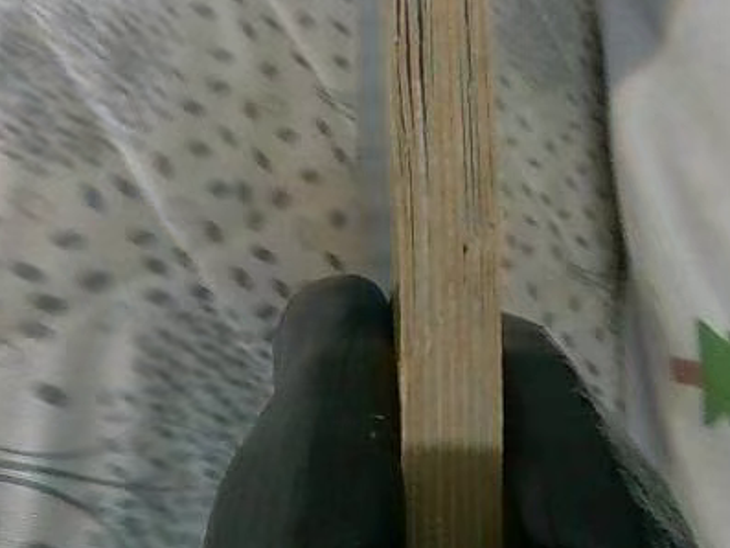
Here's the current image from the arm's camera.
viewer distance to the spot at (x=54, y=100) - 23.2 cm
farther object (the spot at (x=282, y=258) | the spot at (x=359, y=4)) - the spot at (x=359, y=4)
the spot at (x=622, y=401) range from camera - 35.1 cm
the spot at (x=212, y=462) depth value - 22.2 cm
